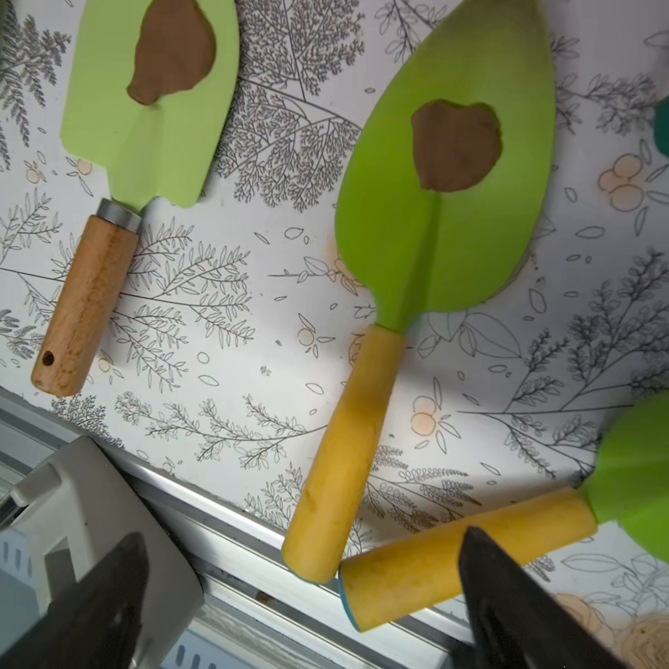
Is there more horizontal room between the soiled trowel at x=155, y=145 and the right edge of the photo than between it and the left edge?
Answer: yes
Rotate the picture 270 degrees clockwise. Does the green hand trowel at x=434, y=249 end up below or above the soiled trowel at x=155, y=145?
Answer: above
